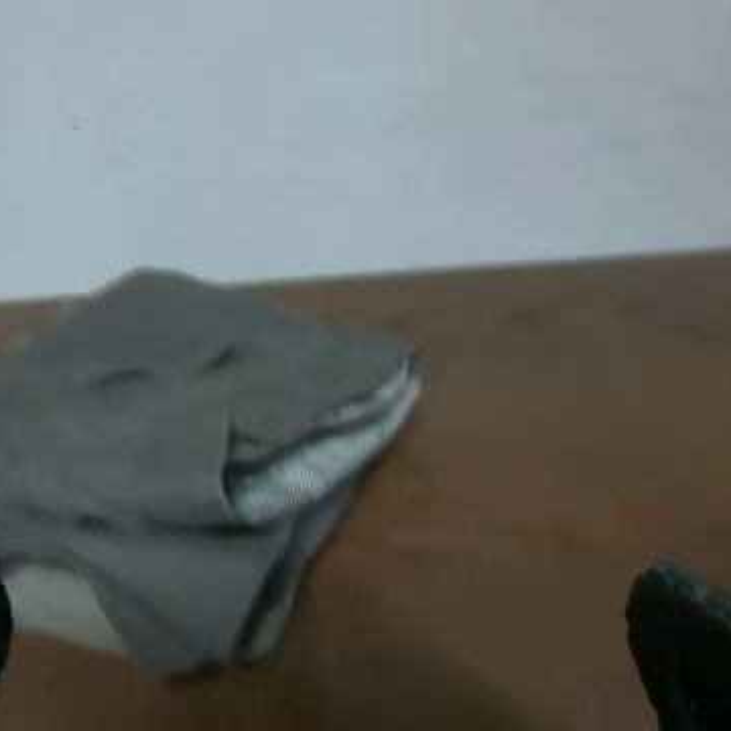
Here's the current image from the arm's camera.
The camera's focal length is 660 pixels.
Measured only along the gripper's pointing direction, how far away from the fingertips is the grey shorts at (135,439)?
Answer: 171 mm
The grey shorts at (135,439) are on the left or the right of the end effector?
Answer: left
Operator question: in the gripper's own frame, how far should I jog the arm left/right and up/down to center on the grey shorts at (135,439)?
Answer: 80 mm to the left and 82 mm down
